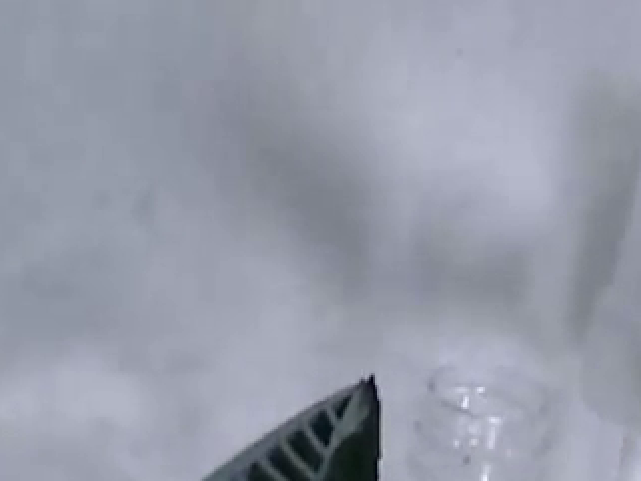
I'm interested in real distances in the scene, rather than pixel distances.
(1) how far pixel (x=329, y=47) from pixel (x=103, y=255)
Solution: Looks like 1.8in.
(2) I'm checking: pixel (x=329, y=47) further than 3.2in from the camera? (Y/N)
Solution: Y.
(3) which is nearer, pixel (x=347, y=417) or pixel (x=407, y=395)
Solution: The closer one is pixel (x=347, y=417).
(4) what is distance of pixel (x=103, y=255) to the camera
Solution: 5.6in from the camera.
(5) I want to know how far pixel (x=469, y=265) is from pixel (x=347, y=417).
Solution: They're about 1.5in apart.
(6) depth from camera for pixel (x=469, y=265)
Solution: 5.6in or so.
